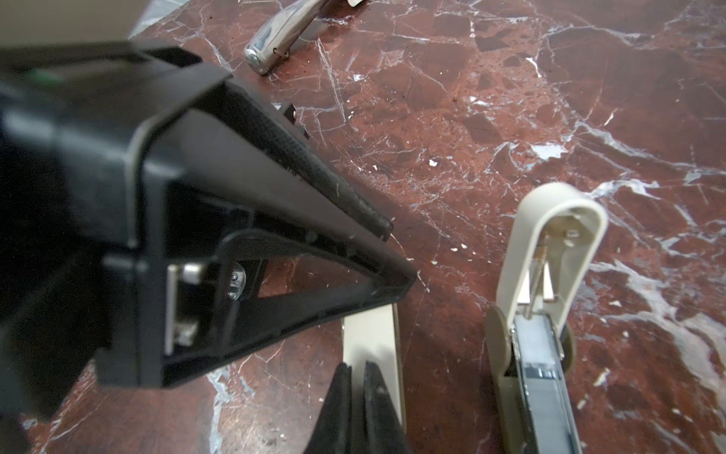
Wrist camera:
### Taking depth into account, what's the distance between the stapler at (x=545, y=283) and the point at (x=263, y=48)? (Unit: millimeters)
Taking depth into account, the stapler at (x=545, y=283) and the point at (x=263, y=48) are 298 mm apart.

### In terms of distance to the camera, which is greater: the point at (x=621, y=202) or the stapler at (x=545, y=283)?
Between the point at (x=621, y=202) and the stapler at (x=545, y=283), the more distant from the lens is the point at (x=621, y=202).

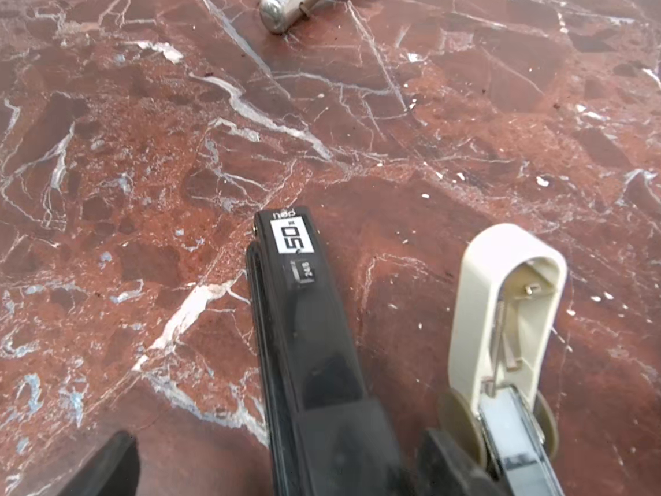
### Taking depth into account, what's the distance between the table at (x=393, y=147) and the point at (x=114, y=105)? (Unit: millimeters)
Taking depth into account, the table at (x=393, y=147) and the point at (x=114, y=105) are 186 mm apart.

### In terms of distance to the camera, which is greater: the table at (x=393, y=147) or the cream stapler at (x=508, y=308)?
Between the table at (x=393, y=147) and the cream stapler at (x=508, y=308), the more distant from the lens is the table.

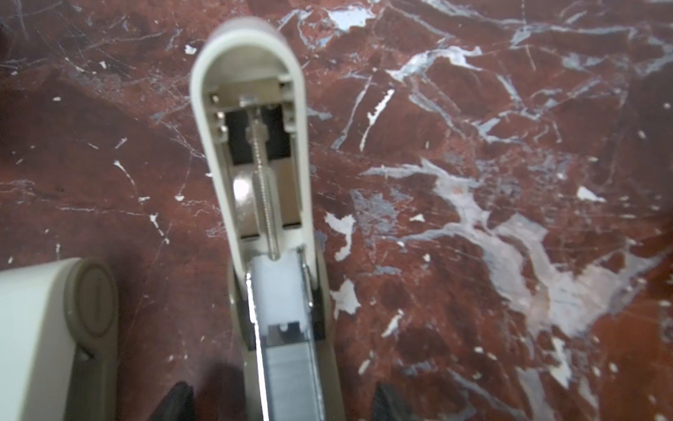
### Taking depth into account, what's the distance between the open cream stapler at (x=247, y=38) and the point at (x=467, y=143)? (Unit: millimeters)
Taking depth into account, the open cream stapler at (x=247, y=38) and the point at (x=467, y=143) are 107 mm apart.

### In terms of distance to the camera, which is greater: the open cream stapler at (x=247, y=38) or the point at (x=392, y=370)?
Between the open cream stapler at (x=247, y=38) and the point at (x=392, y=370), the more distant from the lens is the point at (x=392, y=370).

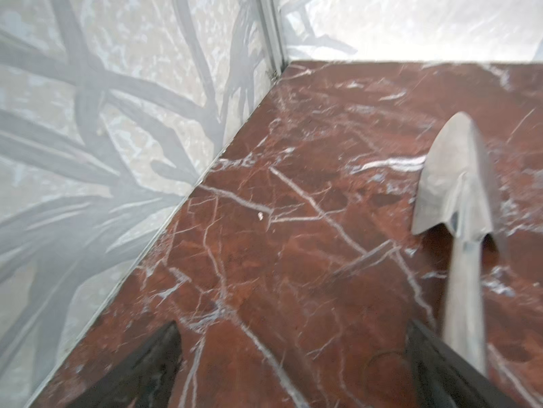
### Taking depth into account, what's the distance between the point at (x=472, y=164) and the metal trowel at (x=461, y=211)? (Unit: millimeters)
Taking depth into account, the point at (x=472, y=164) and the metal trowel at (x=461, y=211) are 55 mm apart.

